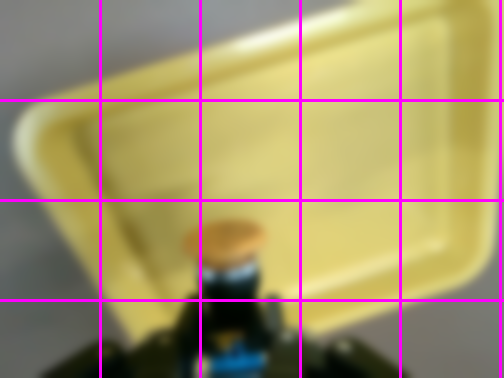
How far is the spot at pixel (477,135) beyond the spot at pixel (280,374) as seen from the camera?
0.164m

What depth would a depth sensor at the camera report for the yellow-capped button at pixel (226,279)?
0.137m

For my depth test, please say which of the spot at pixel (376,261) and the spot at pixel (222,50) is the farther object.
the spot at pixel (376,261)

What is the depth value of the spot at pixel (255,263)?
0.144m

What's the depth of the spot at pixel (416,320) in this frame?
0.361m

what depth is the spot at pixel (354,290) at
0.316m

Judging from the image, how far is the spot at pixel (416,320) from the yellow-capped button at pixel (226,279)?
0.317m

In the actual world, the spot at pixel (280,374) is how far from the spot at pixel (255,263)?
0.059m

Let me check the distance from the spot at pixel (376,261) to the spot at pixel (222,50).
0.240m

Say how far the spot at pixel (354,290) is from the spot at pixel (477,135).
0.174m

